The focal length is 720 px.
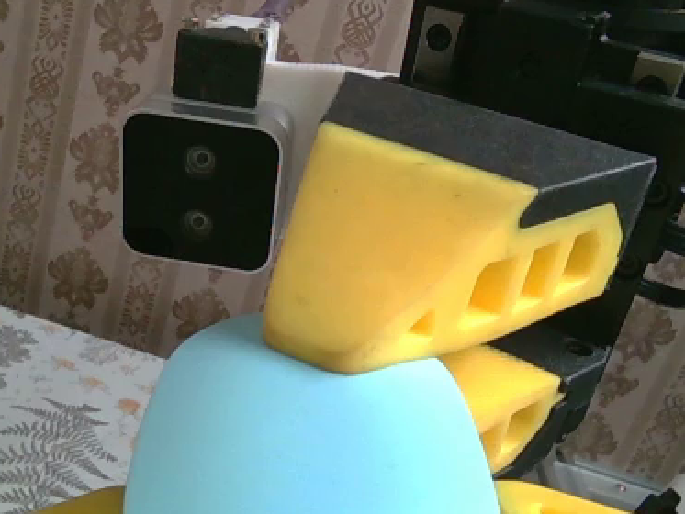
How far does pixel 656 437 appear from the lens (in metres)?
0.759

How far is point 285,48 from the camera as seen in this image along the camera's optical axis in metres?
0.659

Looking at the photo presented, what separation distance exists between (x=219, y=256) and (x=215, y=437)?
4.65 inches

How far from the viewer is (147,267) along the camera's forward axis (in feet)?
2.424

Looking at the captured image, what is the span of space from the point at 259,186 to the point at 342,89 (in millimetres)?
61

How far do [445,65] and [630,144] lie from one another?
0.044m

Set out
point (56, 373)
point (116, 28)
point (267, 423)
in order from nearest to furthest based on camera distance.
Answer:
point (267, 423), point (56, 373), point (116, 28)

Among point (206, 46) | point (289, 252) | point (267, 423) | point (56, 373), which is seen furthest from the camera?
point (56, 373)

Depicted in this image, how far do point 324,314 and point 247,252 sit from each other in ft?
0.324

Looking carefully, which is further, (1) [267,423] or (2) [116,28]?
(2) [116,28]

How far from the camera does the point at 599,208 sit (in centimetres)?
11.2

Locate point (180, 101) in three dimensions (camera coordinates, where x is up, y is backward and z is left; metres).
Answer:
(0.040, -0.182, 0.042)

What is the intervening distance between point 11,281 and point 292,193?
26.09 inches

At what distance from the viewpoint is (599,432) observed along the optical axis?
30.02 inches

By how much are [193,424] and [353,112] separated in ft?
0.189

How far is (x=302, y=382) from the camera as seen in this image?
0.087 meters

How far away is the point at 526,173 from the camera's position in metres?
0.101

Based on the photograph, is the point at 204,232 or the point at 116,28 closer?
the point at 204,232

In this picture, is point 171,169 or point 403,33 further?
point 403,33

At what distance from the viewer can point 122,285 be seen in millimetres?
748

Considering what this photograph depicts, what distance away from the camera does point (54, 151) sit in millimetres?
707

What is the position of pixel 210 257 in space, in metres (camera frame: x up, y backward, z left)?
(0.000, -0.190, 0.036)

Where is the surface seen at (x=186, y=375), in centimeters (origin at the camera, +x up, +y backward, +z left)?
(-1.4, -8.6, 1.9)
